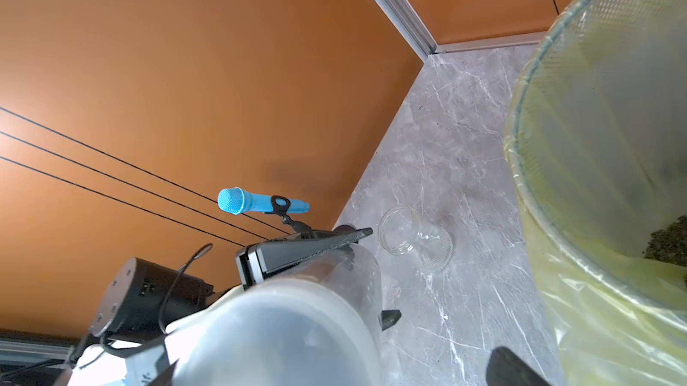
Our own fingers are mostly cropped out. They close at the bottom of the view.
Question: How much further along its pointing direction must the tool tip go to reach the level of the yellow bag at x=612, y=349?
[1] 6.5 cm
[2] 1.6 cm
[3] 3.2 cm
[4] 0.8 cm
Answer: [3] 3.2 cm

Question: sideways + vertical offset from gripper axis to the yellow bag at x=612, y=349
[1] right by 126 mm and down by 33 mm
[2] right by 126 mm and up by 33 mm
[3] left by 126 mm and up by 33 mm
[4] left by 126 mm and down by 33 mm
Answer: [1] right by 126 mm and down by 33 mm

